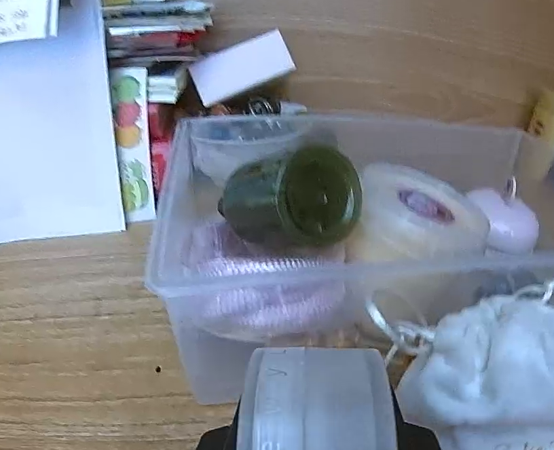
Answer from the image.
The distance between the lens and the point at (173, 47) is 250 mm.
The z-distance from the camera to the point at (242, 265) is 163 mm.
Measured from the camera, the closer of the point at (367, 132) and the point at (33, 394) is the point at (33, 394).
